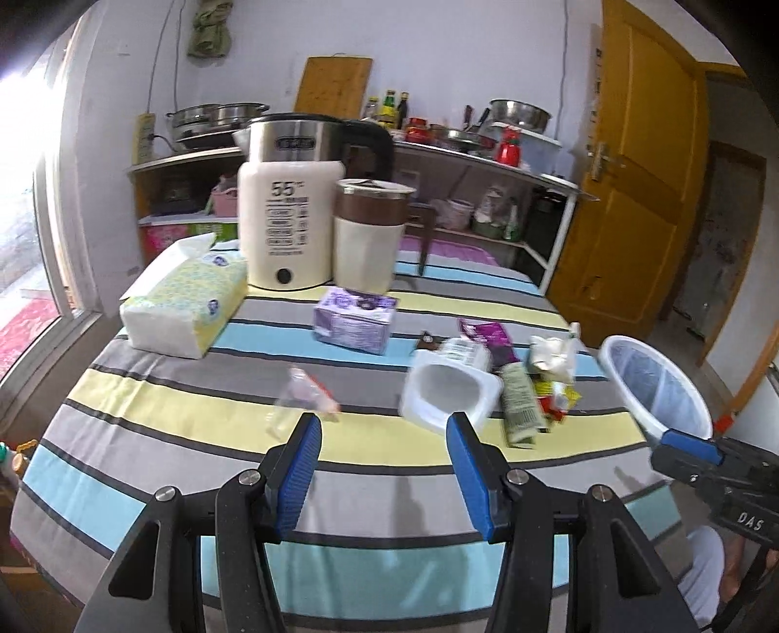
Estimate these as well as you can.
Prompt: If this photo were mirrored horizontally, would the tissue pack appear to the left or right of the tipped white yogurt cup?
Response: Right

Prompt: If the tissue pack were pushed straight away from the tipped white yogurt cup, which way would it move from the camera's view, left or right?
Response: Left

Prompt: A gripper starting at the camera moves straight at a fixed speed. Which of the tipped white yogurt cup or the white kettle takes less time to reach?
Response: The tipped white yogurt cup

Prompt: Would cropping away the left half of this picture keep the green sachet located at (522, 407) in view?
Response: Yes

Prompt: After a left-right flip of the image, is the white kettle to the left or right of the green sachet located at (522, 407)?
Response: Right

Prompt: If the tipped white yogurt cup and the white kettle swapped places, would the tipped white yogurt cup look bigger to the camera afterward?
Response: No

